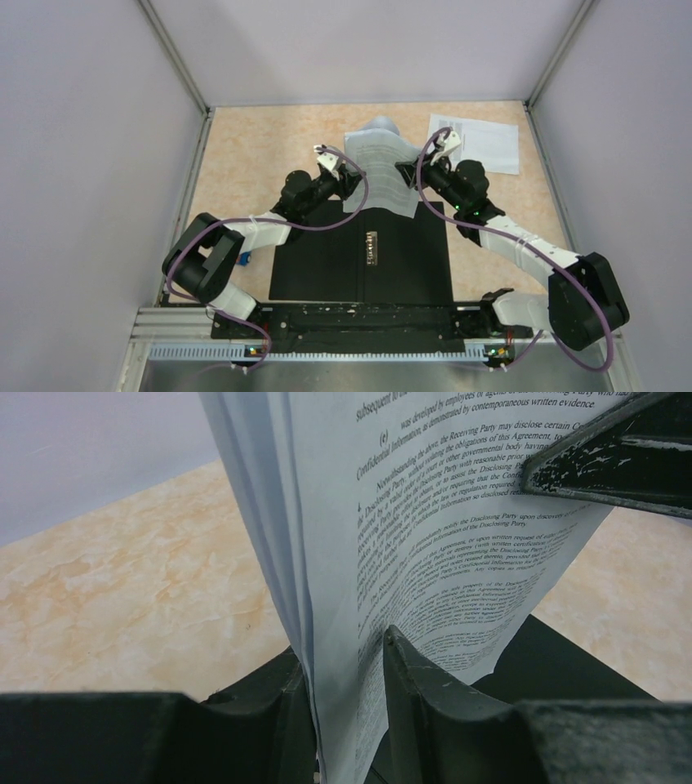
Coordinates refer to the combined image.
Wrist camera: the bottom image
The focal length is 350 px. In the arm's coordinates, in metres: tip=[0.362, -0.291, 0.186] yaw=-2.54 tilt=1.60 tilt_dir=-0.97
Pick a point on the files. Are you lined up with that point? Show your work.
Files: pixel (425, 514)
Spot straight below the gripper: (351, 633)
Gap right in the image: about 0.025 m
Gap up in the image: about 0.026 m
Image right, in the arm's axes = (cos(yaw), sin(yaw)) = (cos(-2.54), sin(-2.54)) = (-0.824, -0.566)
Image up, in the arm's axes = (-sin(yaw), cos(yaw)) = (0.566, -0.824)
Move = gap right * image right + gap up * image up = 0.025 * (-0.824, -0.566) + 0.026 * (0.566, -0.824) = (-0.006, -0.036) m
New position = tip + move = (0.362, -0.291) + (-0.006, -0.036) = (0.356, -0.327) m
Distance to move = sqrt((-0.006)^2 + (-0.036)^2) = 0.036 m
Lined up (within 0.02 m)? 0.036 >= 0.02, so no
